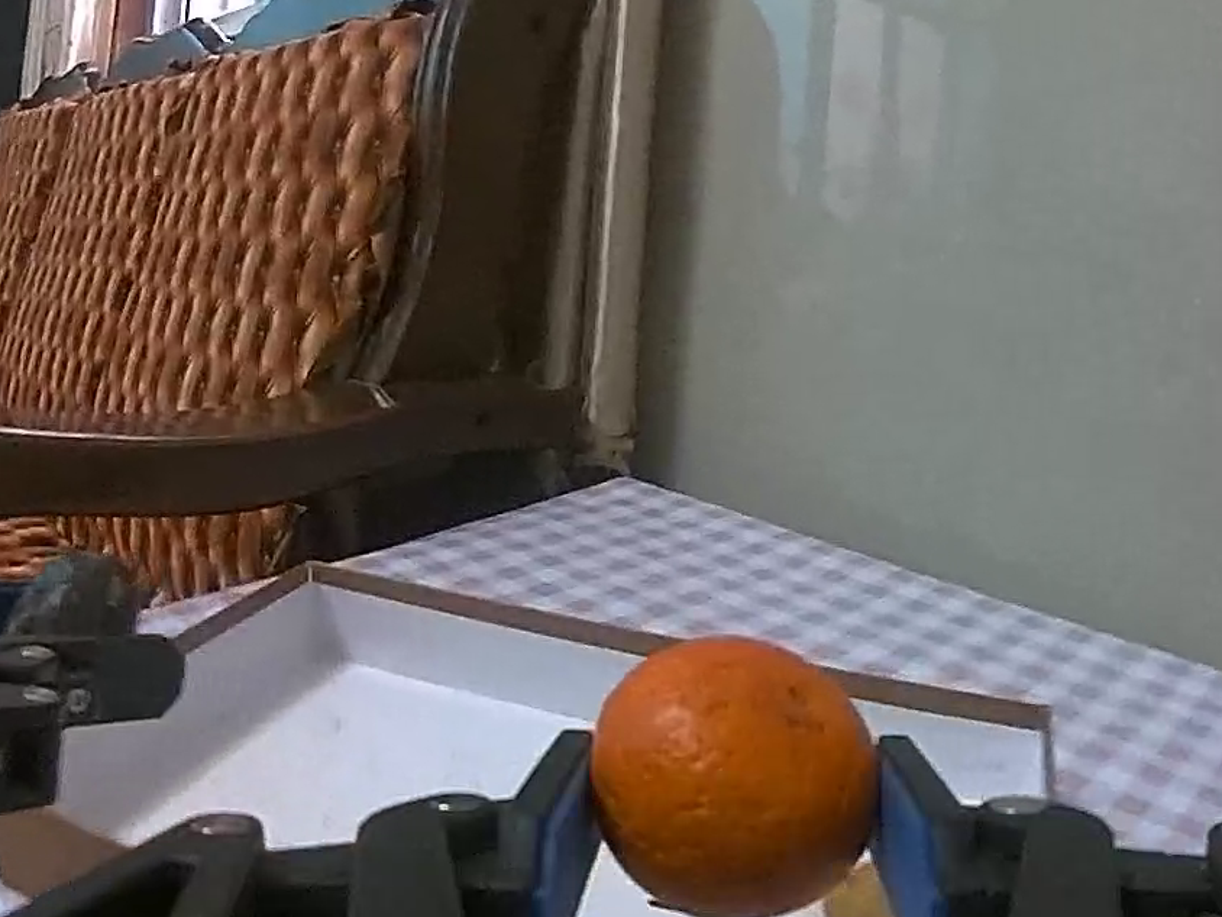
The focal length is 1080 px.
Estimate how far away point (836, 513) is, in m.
0.758
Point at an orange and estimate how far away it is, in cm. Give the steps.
Location: (734, 764)
Edge pixels: (592, 778), (875, 778)
Span in the image = 875 − 592 = 283 px
True span ≈ 3.2 cm
Distance from the camera = focal length × true span / span in the image = 1080 × 3.2 / 283 = 12.2 cm
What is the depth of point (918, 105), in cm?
66.1
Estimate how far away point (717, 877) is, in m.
0.114
